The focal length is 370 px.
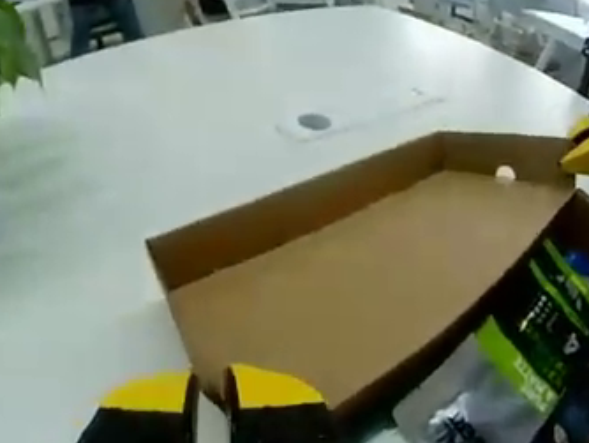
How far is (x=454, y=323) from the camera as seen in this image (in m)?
0.162

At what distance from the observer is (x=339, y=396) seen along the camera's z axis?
13.2 cm

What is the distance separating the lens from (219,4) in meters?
2.236

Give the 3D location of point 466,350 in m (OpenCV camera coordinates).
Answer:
(0.100, 0.071, 0.186)

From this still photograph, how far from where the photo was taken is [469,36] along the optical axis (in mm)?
3675

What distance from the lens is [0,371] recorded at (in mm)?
197

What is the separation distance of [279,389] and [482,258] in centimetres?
15.7

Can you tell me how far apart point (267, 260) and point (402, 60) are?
57.1 centimetres

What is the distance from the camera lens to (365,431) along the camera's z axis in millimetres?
167

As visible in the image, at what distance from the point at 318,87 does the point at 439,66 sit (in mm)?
299

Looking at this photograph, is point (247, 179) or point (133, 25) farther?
point (133, 25)

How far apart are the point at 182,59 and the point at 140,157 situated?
34.8cm

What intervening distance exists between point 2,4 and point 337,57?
56.7cm

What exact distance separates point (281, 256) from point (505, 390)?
0.178 m

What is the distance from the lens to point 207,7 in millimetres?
2302

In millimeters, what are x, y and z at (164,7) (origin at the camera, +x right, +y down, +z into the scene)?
(-947, -1685, 2454)

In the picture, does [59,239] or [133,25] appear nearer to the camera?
[59,239]

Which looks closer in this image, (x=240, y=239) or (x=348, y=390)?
(x=348, y=390)

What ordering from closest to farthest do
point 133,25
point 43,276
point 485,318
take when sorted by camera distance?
1. point 485,318
2. point 43,276
3. point 133,25

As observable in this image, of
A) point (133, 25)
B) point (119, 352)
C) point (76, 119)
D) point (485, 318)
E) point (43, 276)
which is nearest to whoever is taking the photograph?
point (485, 318)

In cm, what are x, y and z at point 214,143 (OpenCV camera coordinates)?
(-9.3, -9.1, 42.3)

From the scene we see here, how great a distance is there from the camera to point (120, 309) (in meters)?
0.254

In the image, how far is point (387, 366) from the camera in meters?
0.142
